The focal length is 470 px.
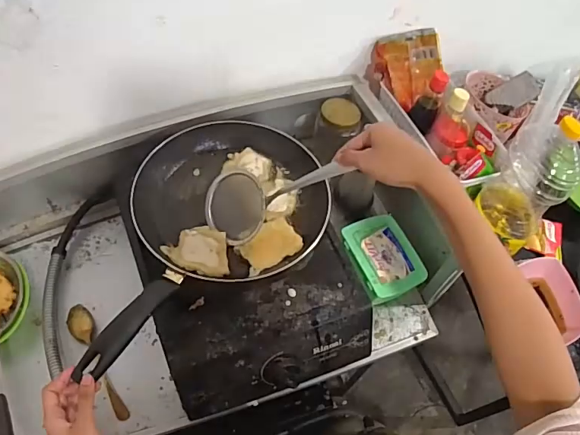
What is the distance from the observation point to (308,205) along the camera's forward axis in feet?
2.02

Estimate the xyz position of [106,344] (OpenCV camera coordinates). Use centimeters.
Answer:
(-18.4, 12.5, 43.1)

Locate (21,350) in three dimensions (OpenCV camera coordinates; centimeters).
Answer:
(-42.2, 19.9, 62.7)

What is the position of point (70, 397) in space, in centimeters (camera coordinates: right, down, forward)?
(-21.3, 17.1, 39.4)

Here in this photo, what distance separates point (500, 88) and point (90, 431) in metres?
0.87

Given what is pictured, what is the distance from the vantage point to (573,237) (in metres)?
0.81

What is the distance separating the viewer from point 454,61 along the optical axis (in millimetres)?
829

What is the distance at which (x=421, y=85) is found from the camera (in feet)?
2.70

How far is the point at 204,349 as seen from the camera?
54.3 centimetres

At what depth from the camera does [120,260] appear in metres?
0.74

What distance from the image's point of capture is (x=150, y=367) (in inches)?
25.36

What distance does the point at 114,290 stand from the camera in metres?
0.71

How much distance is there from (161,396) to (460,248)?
47.2 cm

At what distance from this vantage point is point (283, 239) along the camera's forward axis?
602 millimetres
